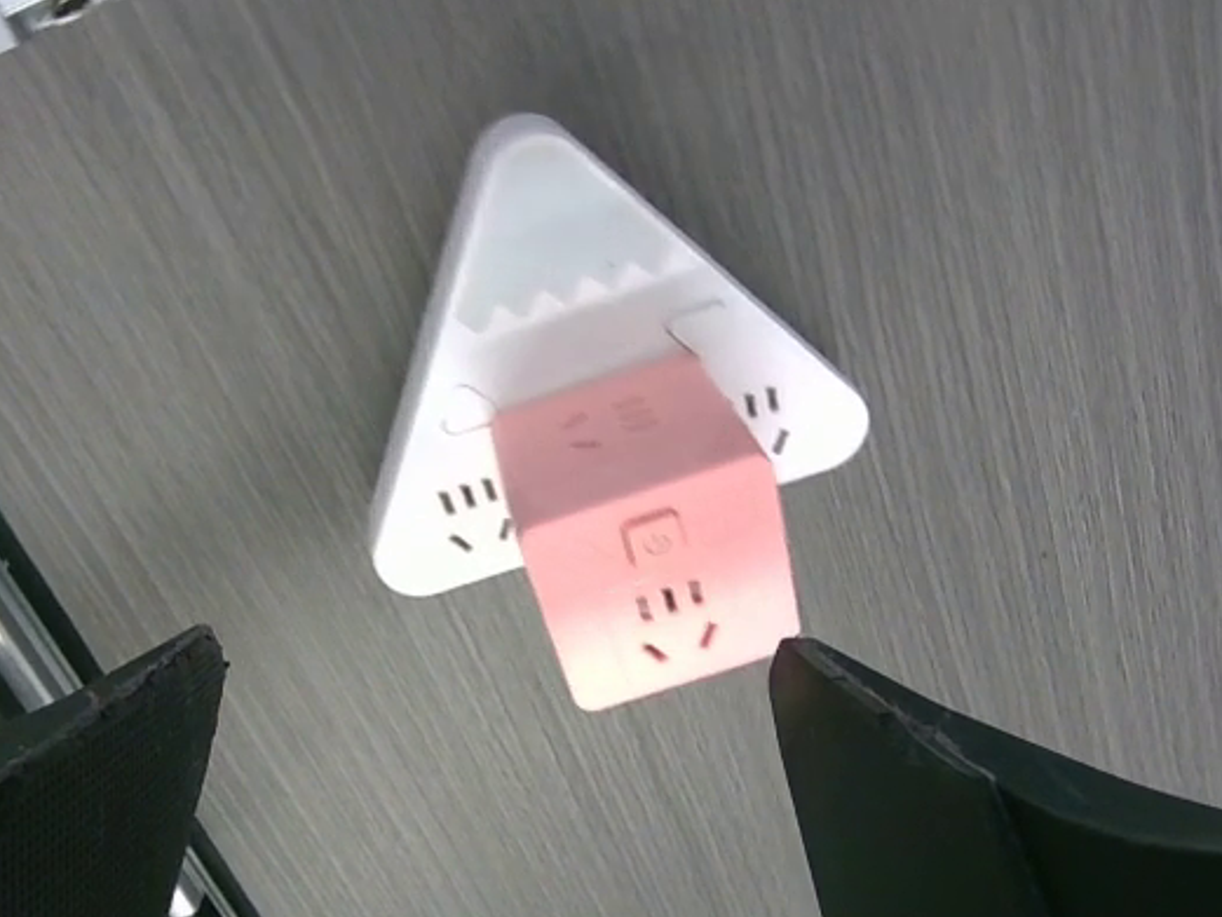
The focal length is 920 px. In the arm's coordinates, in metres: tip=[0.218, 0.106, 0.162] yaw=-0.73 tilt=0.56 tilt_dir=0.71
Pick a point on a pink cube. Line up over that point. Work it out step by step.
Pink cube: at (641, 538)
Spot straight below the gripper: (476, 477)
Gap right in the picture ~ 0.034 m
Gap up in the picture ~ 0.001 m
Picture right, in the arm's axes = (cos(yaw), sin(yaw)) = (cos(-0.73), sin(-0.73)) = (0.745, -0.667)
Picture up, in the arm's axes = (-sin(yaw), cos(yaw)) = (0.667, 0.745)
Move = gap right * picture right + gap up * picture up = 0.034 * (0.745, -0.667) + 0.001 * (0.667, 0.745) = (0.026, -0.022) m
New position = tip + move = (0.218, 0.106) + (0.026, -0.022) = (0.244, 0.084) m
Distance to move = sqrt(0.026**2 + (-0.022)**2) = 0.034 m
Lined up already (within 0.02 m)? 0.034 >= 0.02, so no
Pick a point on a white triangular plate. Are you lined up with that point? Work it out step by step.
White triangular plate: at (477, 303)
Spot straight below the gripper: (476, 477)
Gap right in the picture ~ 0.001 m
Gap up in the picture ~ 0.047 m
Picture right, in the arm's axes = (cos(yaw), sin(yaw)) = (cos(-0.73), sin(-0.73)) = (0.745, -0.667)
Picture up, in the arm's axes = (-sin(yaw), cos(yaw)) = (0.667, 0.745)
Move = gap right * picture right + gap up * picture up = 0.001 * (0.745, -0.667) + 0.047 * (0.667, 0.745) = (0.032, 0.034) m
New position = tip + move = (0.218, 0.106) + (0.032, 0.034) = (0.250, 0.140) m
Distance to move = sqrt(0.032**2 + 0.034**2) = 0.047 m
Lined up (within 0.02 m)? 0.047 >= 0.02, so no
